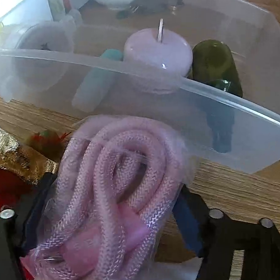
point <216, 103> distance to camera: 8.1 centimeters
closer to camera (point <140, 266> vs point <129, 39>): Point <140, 266>
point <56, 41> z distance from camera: 14.7 centimeters
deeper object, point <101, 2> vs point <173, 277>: Point <101, 2>
